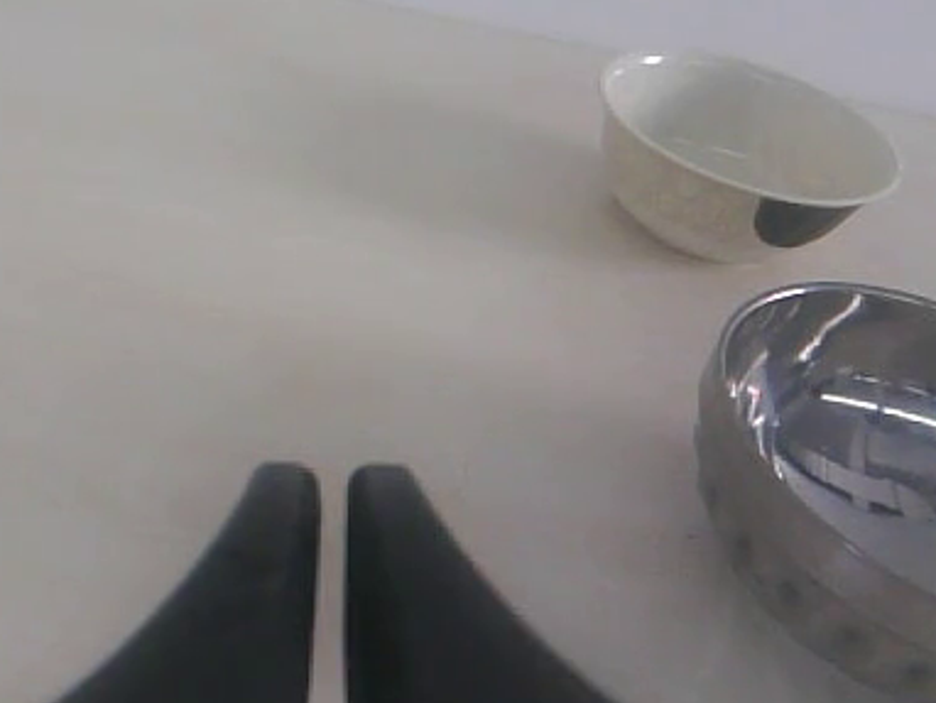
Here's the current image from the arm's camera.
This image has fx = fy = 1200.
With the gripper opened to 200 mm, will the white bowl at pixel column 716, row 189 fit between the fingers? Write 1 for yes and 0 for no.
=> 1
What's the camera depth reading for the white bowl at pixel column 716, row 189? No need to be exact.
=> Approximately 443 mm.
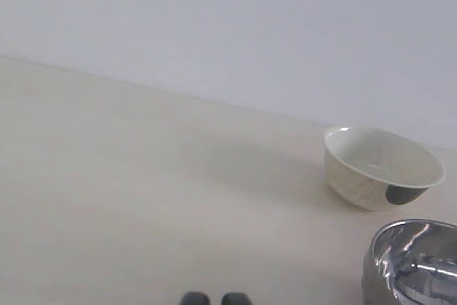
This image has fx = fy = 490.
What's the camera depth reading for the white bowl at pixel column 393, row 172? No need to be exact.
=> Approximately 534 mm.
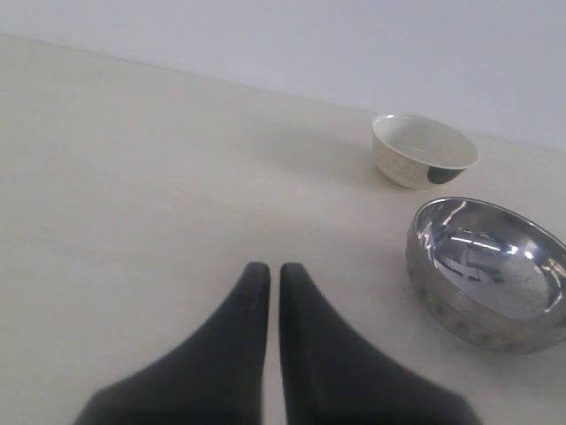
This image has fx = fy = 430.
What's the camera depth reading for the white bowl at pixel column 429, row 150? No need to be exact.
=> Approximately 539 mm.
